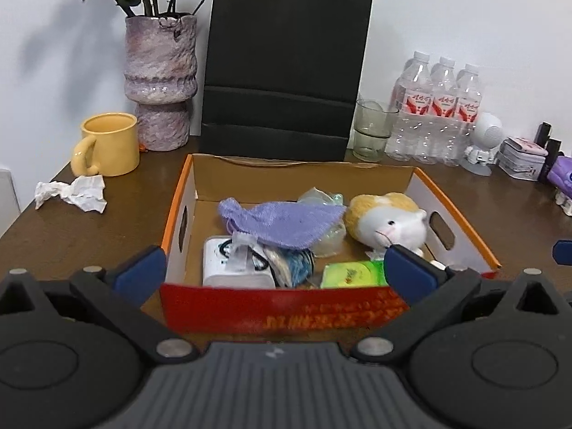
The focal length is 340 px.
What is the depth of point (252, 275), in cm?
29.8
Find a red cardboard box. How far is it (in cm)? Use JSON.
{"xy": [194, 309], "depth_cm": 25.7}
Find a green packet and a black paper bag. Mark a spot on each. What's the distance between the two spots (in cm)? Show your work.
Green packet: at (368, 273), depth ≈ 30.6 cm
Black paper bag: at (286, 46), depth ≈ 52.7 cm
Gap across the image ≈ 30.1 cm
Depth gap = 52.7 - 30.6 = 22.1 cm
Distance = √(gap across the image² + depth gap²) = √(30.1² + 22.1²) = 37.3 cm
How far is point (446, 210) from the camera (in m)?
0.402
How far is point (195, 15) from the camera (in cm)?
53.7
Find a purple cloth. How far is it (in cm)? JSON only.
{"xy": [296, 225], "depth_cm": 34.2}
